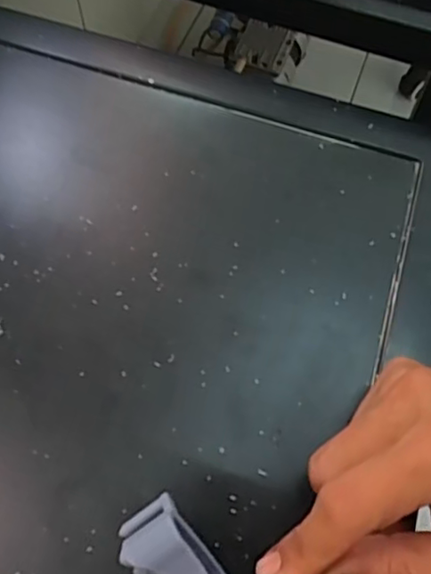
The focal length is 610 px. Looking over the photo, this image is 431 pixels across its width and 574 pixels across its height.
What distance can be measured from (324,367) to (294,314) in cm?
3.4

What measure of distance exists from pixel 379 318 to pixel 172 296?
11.8 centimetres

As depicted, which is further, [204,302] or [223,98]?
[223,98]

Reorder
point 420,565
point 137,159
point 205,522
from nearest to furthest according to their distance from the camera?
point 420,565, point 205,522, point 137,159

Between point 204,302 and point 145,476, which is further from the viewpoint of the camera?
point 204,302

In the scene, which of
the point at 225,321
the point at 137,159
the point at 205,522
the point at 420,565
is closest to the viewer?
the point at 420,565

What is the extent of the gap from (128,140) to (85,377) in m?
0.153

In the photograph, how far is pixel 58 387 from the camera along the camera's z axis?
1.093ft

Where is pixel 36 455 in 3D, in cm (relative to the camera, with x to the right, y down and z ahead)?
(-8.8, 8.2, 32.1)

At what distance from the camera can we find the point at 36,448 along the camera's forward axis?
0.322 meters

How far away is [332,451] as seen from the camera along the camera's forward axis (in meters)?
0.269

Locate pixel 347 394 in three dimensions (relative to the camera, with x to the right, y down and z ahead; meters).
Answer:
(0.070, 0.056, 0.333)

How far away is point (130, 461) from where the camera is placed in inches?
12.60

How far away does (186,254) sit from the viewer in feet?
1.192

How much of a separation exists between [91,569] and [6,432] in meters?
0.077

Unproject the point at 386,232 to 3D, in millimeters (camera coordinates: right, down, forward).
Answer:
(105, -33, 373)

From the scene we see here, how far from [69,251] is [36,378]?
0.245ft

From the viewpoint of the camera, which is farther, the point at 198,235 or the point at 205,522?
the point at 198,235

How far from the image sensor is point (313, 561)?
0.790ft

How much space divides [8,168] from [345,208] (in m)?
0.214

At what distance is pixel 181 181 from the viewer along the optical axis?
1.259 ft

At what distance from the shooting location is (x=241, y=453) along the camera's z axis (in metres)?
0.320

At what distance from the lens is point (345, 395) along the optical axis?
0.332 m
